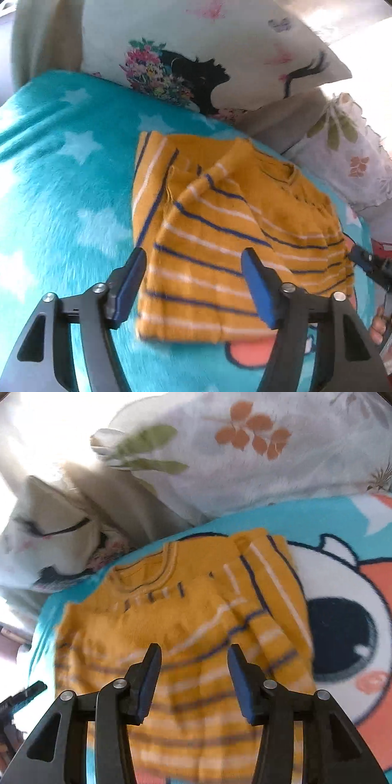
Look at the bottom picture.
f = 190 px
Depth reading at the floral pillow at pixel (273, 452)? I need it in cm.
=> 14.9 cm
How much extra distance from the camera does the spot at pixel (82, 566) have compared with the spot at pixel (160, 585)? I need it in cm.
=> 7.6 cm
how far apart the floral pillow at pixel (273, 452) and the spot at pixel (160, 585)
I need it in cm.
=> 20.9 cm
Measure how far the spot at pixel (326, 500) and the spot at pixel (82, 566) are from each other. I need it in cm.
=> 41.6 cm
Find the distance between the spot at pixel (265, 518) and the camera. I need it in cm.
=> 21.8 cm
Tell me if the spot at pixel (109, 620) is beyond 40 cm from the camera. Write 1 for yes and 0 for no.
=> 0
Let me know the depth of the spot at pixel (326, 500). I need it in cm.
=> 18.4 cm
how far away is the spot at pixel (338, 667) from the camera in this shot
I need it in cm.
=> 11.1 cm
